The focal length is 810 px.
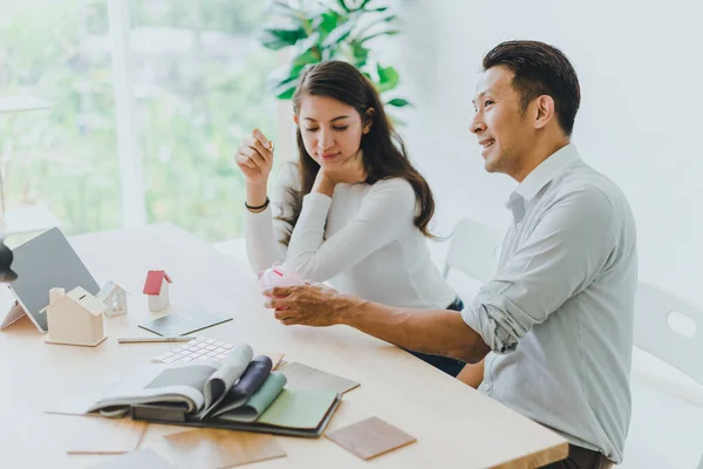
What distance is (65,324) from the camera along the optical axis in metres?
1.60

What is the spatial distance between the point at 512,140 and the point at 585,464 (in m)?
0.64

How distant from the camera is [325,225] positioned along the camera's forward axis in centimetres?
218

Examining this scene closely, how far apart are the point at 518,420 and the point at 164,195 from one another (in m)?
2.88

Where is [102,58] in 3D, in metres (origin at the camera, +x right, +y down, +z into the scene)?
(-1.08, -0.77, 3.53)

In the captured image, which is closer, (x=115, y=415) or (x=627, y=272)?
(x=115, y=415)

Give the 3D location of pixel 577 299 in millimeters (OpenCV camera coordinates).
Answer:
(422, 122, 1521)

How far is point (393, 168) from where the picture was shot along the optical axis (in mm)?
2139

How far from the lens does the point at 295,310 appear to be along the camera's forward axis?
1.65 metres

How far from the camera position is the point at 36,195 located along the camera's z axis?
140 inches

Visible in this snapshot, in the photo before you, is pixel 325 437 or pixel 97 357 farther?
pixel 97 357

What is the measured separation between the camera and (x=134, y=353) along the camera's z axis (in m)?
1.56

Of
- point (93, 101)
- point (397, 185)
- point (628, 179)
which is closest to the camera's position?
point (397, 185)

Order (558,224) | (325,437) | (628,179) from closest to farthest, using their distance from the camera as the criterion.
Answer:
(325,437), (558,224), (628,179)

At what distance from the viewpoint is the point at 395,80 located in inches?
130

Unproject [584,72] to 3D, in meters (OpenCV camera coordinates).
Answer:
(0.80, -0.56, 2.79)

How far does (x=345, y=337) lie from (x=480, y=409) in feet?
1.25

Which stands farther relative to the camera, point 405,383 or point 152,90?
point 152,90

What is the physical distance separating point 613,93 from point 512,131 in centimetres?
124

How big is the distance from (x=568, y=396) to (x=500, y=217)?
171cm

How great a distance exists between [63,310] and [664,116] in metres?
1.90

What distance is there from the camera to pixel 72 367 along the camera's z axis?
1496mm

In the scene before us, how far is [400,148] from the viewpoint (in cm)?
227
